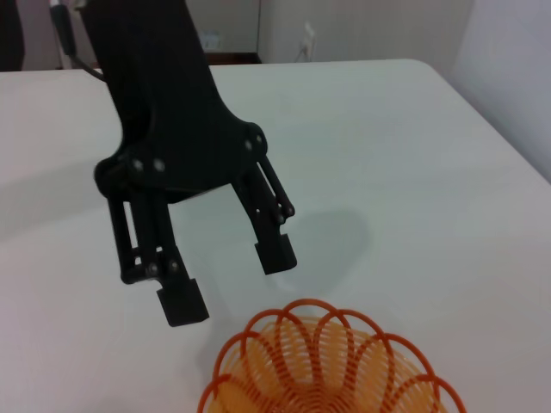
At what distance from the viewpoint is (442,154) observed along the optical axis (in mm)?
555

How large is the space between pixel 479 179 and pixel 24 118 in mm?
456

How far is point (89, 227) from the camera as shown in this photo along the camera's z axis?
0.417 meters

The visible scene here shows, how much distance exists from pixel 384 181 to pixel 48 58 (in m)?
1.827

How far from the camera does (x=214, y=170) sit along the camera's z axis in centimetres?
21.3

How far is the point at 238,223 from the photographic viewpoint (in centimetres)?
44.1

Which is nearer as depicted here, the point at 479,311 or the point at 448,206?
the point at 479,311

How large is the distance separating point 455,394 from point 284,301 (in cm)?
14.5

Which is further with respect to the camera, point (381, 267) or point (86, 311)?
point (381, 267)

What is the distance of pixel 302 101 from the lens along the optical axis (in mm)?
607

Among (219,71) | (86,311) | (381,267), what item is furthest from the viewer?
(219,71)

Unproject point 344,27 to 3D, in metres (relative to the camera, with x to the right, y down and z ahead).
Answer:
(0.132, -0.375, 1.086)

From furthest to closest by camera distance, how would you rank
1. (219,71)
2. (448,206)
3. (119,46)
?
(219,71) > (448,206) > (119,46)

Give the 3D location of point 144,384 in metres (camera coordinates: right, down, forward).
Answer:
(-0.084, 0.109, 0.324)

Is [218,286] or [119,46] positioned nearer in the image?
[119,46]

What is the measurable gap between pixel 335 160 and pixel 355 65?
220mm

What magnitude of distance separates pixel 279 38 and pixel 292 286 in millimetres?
1401

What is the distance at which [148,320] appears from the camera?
0.358 metres

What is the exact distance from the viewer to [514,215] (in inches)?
19.28

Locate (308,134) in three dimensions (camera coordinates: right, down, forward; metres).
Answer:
(0.029, -0.079, 0.556)

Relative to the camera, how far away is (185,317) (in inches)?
8.46

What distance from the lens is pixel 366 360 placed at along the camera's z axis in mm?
300

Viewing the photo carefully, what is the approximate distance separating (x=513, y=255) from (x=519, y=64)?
247 mm
